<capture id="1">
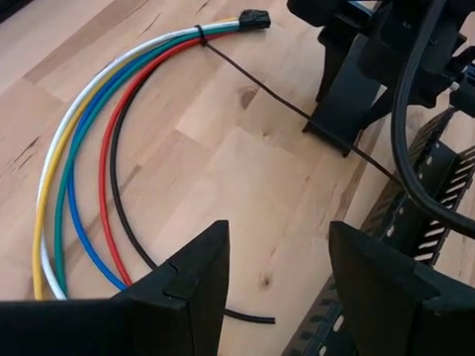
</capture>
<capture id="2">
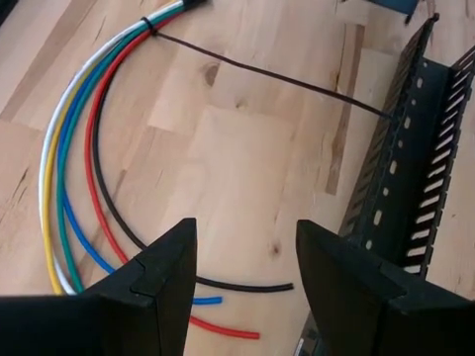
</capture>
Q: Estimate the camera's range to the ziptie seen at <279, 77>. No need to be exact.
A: 12 in
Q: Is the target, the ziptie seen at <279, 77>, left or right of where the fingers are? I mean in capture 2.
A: right
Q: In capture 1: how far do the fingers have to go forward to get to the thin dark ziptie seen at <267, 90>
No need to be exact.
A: 10 in
